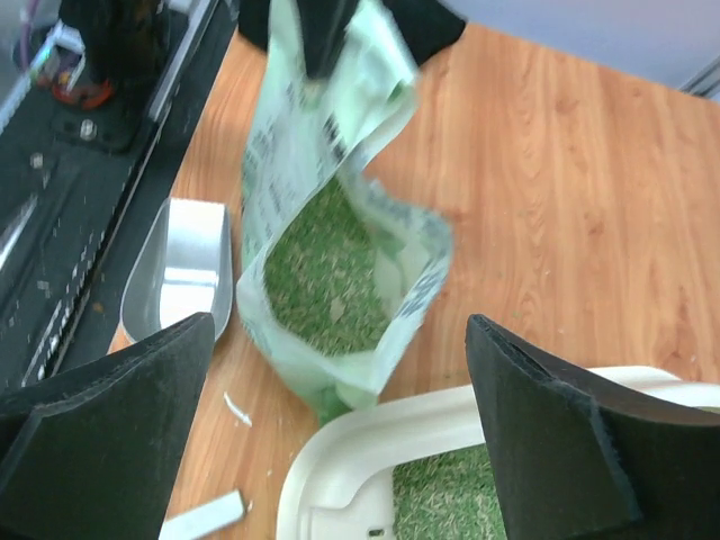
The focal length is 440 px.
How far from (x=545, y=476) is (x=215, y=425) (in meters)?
0.310

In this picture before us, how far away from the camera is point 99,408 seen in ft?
0.273

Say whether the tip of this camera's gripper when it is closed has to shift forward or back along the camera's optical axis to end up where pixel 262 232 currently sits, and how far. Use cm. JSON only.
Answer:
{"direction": "forward", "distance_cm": 15.8}

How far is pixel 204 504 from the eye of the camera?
0.321 meters

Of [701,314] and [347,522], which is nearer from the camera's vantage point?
[347,522]

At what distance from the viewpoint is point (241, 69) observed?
48.7 cm

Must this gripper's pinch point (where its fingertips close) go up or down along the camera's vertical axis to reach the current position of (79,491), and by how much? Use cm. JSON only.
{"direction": "down", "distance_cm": 2.1}

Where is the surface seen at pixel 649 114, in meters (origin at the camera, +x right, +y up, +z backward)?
(0.420, 0.219, -0.620)

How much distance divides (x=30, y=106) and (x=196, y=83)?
0.159m

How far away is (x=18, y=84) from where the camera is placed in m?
0.417

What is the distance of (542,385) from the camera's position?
0.291 feet

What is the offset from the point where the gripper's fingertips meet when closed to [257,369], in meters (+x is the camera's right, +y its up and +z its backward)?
(-0.077, -0.067, -0.219)

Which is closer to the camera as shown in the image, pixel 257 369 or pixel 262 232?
pixel 262 232

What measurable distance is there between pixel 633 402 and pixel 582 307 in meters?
0.437

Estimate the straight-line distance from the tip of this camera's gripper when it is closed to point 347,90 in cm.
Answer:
10.3

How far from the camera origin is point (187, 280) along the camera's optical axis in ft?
1.216

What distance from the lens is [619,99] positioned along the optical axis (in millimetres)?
617

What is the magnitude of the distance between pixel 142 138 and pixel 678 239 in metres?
0.628

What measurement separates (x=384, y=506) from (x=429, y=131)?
39.9 centimetres

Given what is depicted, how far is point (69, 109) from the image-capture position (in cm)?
41.5

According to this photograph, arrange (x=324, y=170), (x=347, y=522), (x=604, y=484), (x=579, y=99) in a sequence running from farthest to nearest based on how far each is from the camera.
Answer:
(x=579, y=99) > (x=347, y=522) > (x=324, y=170) > (x=604, y=484)

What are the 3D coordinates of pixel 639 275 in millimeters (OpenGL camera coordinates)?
(327, -9, -502)

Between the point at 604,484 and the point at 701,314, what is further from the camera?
the point at 701,314

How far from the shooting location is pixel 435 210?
1.549 ft

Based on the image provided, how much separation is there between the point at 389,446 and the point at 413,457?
1.6cm

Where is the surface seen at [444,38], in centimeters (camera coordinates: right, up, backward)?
(11.3, 29.3, -55.8)

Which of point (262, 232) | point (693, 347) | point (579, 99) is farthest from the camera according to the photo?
point (579, 99)
